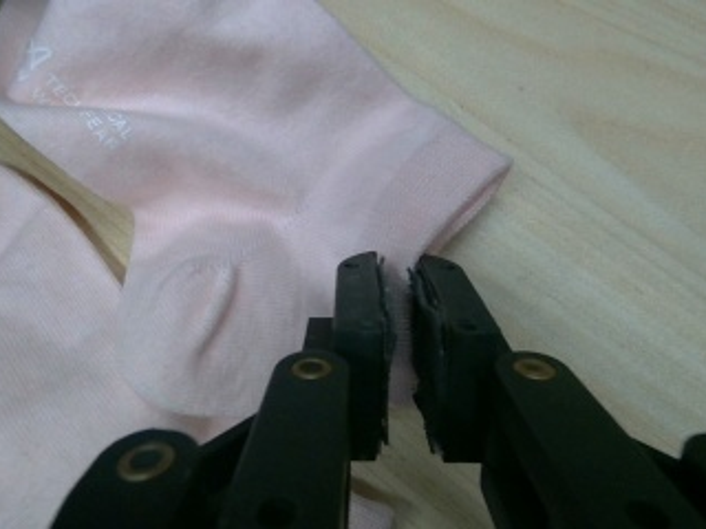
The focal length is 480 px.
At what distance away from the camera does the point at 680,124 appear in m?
0.122

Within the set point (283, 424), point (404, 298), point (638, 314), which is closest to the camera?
point (283, 424)

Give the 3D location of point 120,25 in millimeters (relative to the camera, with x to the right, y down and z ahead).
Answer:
(-62, -64, 127)

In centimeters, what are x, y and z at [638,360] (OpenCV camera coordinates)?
(6.7, 2.2, 11.1)

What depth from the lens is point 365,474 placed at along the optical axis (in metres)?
0.109

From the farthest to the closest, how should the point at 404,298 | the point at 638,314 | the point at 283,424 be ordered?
1. the point at 638,314
2. the point at 404,298
3. the point at 283,424

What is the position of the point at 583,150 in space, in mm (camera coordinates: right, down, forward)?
(59, -29, 122)

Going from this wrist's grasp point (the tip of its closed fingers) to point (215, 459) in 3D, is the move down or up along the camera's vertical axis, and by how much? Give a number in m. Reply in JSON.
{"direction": "down", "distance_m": 0.019}

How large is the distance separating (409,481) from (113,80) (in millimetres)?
127

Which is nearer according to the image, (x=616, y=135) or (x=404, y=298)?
(x=404, y=298)

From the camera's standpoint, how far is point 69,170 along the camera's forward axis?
0.355 feet

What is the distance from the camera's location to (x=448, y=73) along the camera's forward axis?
5.08 inches

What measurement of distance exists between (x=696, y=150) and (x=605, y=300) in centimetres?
4.6

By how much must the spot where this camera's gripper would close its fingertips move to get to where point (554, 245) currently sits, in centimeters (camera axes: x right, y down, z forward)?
(4.0, -1.1, 0.5)

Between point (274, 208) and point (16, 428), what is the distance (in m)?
0.081

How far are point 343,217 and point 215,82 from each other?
0.163 ft

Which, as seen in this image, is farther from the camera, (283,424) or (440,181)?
(440,181)

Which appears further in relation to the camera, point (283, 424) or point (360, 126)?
point (360, 126)

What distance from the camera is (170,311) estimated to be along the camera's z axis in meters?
0.093

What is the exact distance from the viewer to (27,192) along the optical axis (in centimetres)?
12.8

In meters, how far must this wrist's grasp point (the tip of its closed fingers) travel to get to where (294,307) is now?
0.027

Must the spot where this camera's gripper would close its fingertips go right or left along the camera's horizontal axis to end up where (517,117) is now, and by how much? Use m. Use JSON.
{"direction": "right", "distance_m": 0.034}

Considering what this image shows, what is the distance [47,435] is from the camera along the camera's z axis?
0.333 feet

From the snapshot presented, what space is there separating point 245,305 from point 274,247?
13mm

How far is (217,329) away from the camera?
9.3cm

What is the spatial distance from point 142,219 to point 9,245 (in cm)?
4.9

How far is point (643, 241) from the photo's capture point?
116 mm
